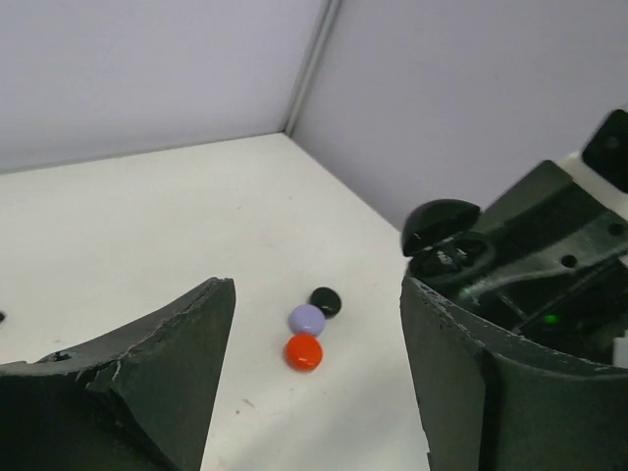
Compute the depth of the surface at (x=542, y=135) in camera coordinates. 63 centimeters
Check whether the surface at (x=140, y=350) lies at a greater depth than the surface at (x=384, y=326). nope
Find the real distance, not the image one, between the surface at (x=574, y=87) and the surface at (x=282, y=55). 54 centimeters
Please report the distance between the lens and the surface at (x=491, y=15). 63 centimeters
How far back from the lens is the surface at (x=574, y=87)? 59 centimeters
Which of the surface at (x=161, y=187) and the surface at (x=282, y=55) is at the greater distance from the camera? the surface at (x=282, y=55)
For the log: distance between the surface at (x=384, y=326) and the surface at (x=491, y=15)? 54 centimeters
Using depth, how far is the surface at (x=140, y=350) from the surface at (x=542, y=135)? 72 centimeters
